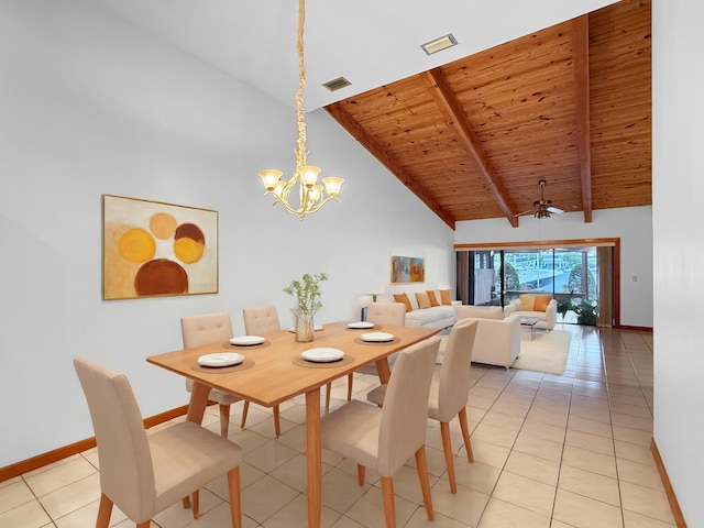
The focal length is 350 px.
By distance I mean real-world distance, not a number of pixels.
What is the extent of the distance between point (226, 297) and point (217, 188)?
1078 millimetres

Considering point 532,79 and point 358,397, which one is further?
point 532,79

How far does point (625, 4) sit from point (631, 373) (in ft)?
13.3

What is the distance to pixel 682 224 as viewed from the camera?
171cm

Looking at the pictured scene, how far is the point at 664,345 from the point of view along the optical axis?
2.12m

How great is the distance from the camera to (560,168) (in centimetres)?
607

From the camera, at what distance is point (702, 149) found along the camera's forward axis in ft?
4.66

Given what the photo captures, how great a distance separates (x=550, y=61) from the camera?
4.00 m

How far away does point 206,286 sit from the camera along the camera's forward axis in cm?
329

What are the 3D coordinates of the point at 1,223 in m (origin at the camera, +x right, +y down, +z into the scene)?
(-2.20, -0.25, 2.19)

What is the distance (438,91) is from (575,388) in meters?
3.80

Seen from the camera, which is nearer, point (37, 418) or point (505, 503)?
point (505, 503)

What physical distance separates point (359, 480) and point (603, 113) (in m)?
5.58

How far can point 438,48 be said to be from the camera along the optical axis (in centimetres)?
313

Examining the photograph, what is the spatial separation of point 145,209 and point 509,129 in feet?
16.4

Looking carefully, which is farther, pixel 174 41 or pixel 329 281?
pixel 329 281

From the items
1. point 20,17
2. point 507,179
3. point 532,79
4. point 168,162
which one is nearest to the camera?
point 20,17

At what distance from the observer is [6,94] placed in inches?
87.0

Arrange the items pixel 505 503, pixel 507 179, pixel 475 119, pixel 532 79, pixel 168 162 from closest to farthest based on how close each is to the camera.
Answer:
1. pixel 505 503
2. pixel 168 162
3. pixel 532 79
4. pixel 475 119
5. pixel 507 179

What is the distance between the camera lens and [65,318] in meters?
2.45

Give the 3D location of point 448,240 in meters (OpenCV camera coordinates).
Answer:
(2.54, -0.62, 9.17)

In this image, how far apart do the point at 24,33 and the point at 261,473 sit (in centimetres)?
325

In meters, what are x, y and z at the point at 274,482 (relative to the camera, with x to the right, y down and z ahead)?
(-0.47, 1.32, 2.11)
